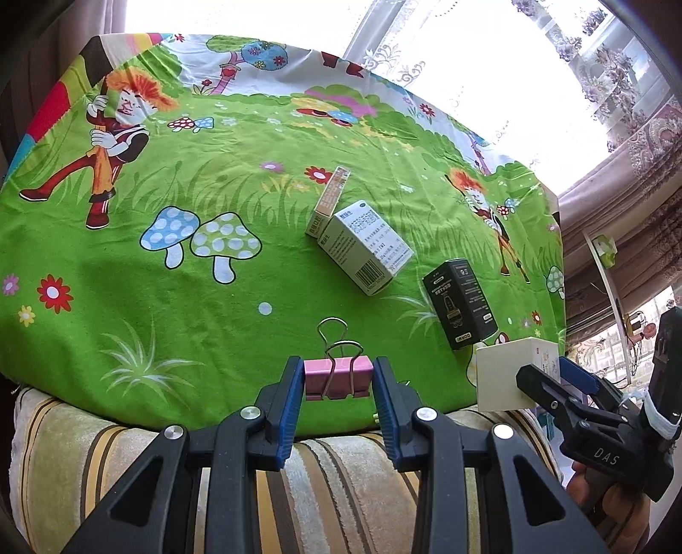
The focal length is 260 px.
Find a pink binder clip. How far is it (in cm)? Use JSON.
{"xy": [332, 377], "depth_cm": 11.2}
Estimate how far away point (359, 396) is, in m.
0.12
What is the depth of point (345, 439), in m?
0.15
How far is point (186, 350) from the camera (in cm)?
15.3
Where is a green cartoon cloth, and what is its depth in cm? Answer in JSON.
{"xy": [164, 279], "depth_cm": 16.2}
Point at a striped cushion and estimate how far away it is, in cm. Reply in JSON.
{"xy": [337, 497], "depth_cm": 10.4}
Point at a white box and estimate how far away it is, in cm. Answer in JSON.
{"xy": [358, 239], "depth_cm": 19.9}
